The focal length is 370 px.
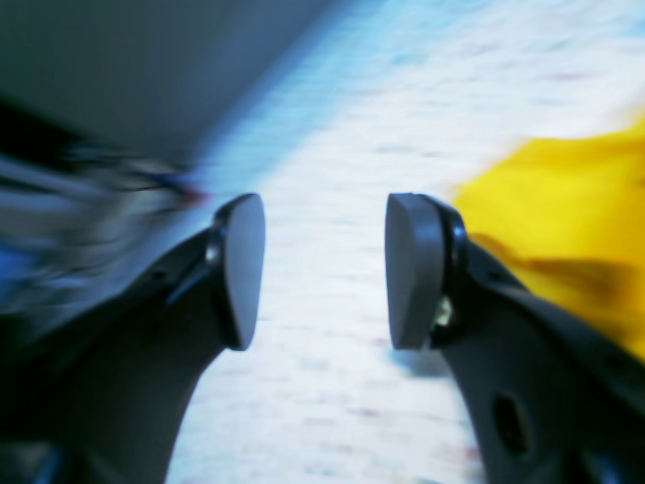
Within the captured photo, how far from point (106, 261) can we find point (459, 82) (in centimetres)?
98.6

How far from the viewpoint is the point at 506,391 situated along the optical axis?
0.231 feet

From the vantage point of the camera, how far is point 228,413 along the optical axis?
414mm

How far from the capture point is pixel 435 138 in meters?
0.334

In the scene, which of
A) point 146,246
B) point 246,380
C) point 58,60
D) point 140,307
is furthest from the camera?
point 146,246

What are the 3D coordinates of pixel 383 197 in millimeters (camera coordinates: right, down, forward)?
(60, -44, 358)

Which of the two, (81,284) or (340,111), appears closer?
(340,111)

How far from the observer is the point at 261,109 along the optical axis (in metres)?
0.631

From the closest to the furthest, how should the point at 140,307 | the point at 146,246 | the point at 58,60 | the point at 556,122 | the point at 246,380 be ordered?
the point at 140,307, the point at 556,122, the point at 246,380, the point at 58,60, the point at 146,246

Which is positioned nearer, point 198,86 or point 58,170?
point 198,86

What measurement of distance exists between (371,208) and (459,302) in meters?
0.286

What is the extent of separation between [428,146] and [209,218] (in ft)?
1.379

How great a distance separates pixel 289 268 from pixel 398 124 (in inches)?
7.84

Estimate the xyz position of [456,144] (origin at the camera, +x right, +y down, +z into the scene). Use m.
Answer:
(0.117, -0.085, 0.315)

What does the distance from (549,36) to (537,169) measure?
119 millimetres

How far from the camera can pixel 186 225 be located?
27.43 inches

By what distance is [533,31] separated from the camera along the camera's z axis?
0.295 meters

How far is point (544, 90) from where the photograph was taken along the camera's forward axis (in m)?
0.271

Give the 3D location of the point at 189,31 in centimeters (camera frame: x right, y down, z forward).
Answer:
(-21.2, -33.5, 58.8)

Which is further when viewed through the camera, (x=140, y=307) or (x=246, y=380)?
(x=246, y=380)

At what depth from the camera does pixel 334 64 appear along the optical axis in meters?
0.512

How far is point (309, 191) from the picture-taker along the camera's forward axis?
17.76 inches

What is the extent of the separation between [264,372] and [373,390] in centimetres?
14.7
